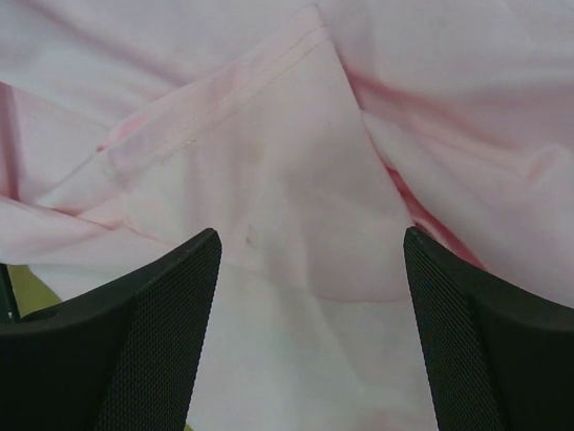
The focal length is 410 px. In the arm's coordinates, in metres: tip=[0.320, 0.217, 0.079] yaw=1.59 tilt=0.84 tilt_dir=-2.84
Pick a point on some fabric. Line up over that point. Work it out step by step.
Fabric: at (456, 94)
Going straight down, the gripper lands at: (346, 215)
Offset right in the picture ~ 0.050 m
Offset up in the picture ~ 0.057 m
Picture right, in the arm's axes = (cos(yaw), sin(yaw)) = (cos(1.59), sin(1.59)) = (-0.019, 1.000)
Picture up, in the arm's axes = (-sin(yaw), cos(yaw)) = (-1.000, -0.019)
Move = offset right * picture right + offset up * picture up = 0.050 * (-0.019, 1.000) + 0.057 * (-1.000, -0.019) = (-0.058, 0.049) m
New position = tip + move = (0.320, 0.217) + (-0.058, 0.049) = (0.262, 0.266) m
Length of the move = sqrt((-0.058)**2 + 0.049**2) = 0.076 m
Lined up before moving (within 0.02 m)? 0.076 >= 0.02, so no
